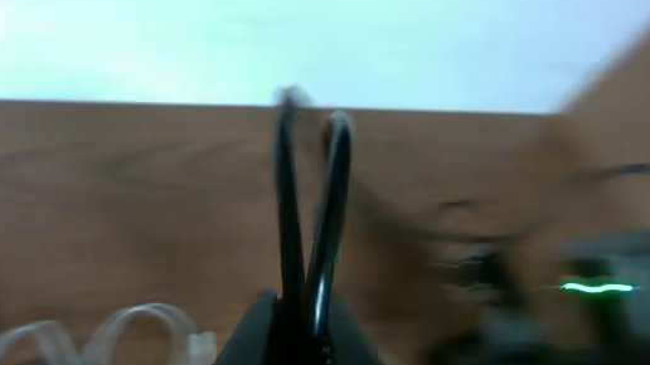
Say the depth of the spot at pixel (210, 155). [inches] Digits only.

20.6

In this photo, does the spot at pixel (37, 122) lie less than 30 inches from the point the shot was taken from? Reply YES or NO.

YES.

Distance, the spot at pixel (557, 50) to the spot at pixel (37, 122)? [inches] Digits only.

31.4

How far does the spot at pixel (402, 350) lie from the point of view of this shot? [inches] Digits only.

18.4

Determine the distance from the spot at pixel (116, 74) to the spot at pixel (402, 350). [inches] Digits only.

18.3

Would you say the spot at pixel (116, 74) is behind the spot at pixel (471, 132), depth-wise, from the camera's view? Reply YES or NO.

NO.

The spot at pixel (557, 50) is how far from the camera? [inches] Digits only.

28.2

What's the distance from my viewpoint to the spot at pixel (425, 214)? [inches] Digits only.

23.7

